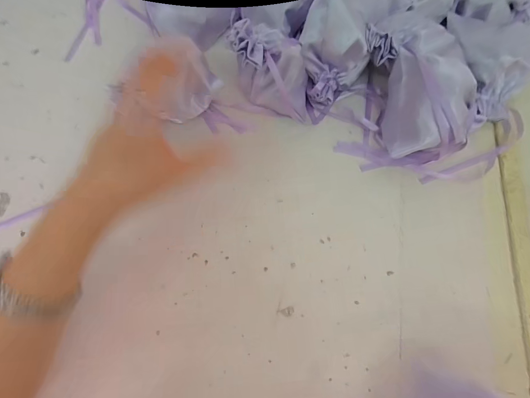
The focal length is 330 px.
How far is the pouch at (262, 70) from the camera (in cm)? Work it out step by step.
Edge pixels: (236, 21), (305, 121)
Real size ≈ 13.3 cm
Apparent size = √((305 − 236)² + (121 − 21)²) = 121 px
Distance from the camera = focal length × real size ÷ apparent size = 330 × 13.3 ÷ 121 = 36.3 cm
